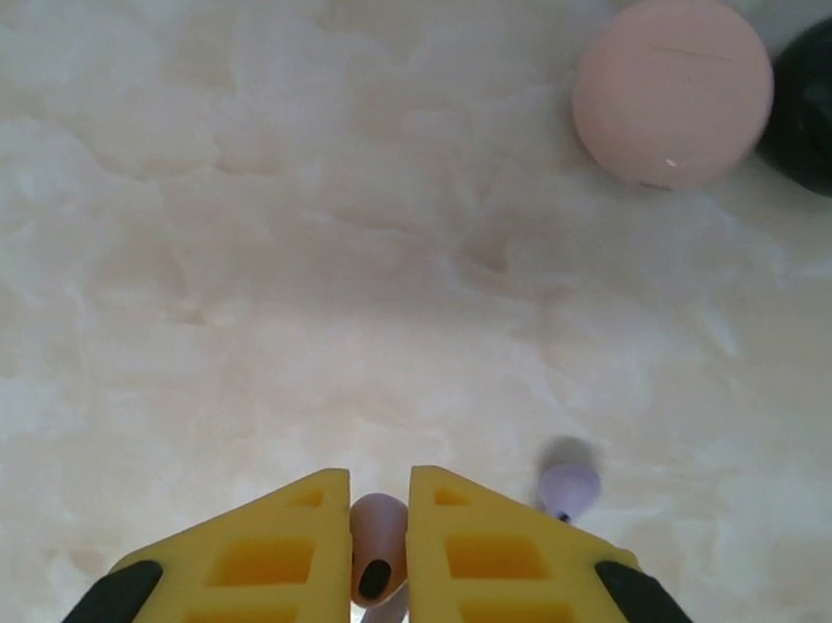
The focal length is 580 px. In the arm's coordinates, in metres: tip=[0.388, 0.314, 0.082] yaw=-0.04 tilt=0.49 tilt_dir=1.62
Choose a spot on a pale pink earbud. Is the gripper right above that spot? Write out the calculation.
Pale pink earbud: at (374, 550)
Where the gripper would land: (390, 413)
Gap right in the image ≈ 0.000 m
Gap up in the image ≈ -0.003 m
Image right, in the arm's axes = (cos(yaw), sin(yaw)) = (cos(-0.04), sin(-0.04)) = (0.999, -0.040)
Image up, in the arm's axes = (-sin(yaw), cos(yaw)) = (0.040, 0.999)
Move = gap right · image right + gap up · image up = 0.000 · (0.999, -0.040) + (-0.003) · (0.040, 0.999) = (0.000, -0.003) m
Goal = tip + move = (0.388, 0.314) + (0.000, -0.003) = (0.388, 0.311) m
Distance to move = √(0.000² + (-0.003)²) = 0.003 m
Lined up (within 0.02 m)? 0.003 < 0.02, so yes
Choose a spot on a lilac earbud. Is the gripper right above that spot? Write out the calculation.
Lilac earbud: at (567, 483)
Where the gripper would land: (390, 413)
Gap right in the image ≈ 0.048 m
Gap up in the image ≈ -0.017 m
Image right, in the arm's axes = (cos(yaw), sin(yaw)) = (cos(-0.04), sin(-0.04)) = (0.999, -0.040)
Image up, in the arm's axes = (-sin(yaw), cos(yaw)) = (0.040, 0.999)
Move = gap right · image right + gap up · image up = 0.048 · (0.999, -0.040) + (-0.017) · (0.040, 0.999) = (0.047, -0.019) m
Goal = tip + move = (0.388, 0.314) + (0.047, -0.019) = (0.435, 0.295) m
Distance to move = √(0.047² + (-0.019)²) = 0.051 m
Lined up (within 0.02 m)? 0.051 ≥ 0.02, so no
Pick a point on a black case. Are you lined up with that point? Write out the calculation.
Black case: at (815, 103)
Where the gripper would land: (390, 413)
Gap right in the image ≈ 0.109 m
Gap up in the image ≈ 0.081 m
Image right, in the arm's axes = (cos(yaw), sin(yaw)) = (cos(-0.04), sin(-0.04)) = (0.999, -0.040)
Image up, in the arm's axes = (-sin(yaw), cos(yaw)) = (0.040, 0.999)
Move = gap right · image right + gap up · image up = 0.109 · (0.999, -0.040) + 0.081 · (0.040, 0.999) = (0.112, 0.077) m
Goal = tip + move = (0.388, 0.314) + (0.112, 0.077) = (0.500, 0.391) m
Distance to move = √(0.112² + 0.077²) = 0.136 m
Lined up (within 0.02 m)? 0.136 ≥ 0.02, so no
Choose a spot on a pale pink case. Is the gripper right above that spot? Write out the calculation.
Pale pink case: at (672, 90)
Where the gripper would land: (390, 413)
Gap right in the image ≈ 0.072 m
Gap up in the image ≈ 0.084 m
Image right, in the arm's axes = (cos(yaw), sin(yaw)) = (cos(-0.04), sin(-0.04)) = (0.999, -0.040)
Image up, in the arm's axes = (-sin(yaw), cos(yaw)) = (0.040, 0.999)
Move = gap right · image right + gap up · image up = 0.072 · (0.999, -0.040) + 0.084 · (0.040, 0.999) = (0.075, 0.081) m
Goal = tip + move = (0.388, 0.314) + (0.075, 0.081) = (0.463, 0.395) m
Distance to move = √(0.075² + 0.081²) = 0.110 m
Lined up (within 0.02 m)? 0.110 ≥ 0.02, so no
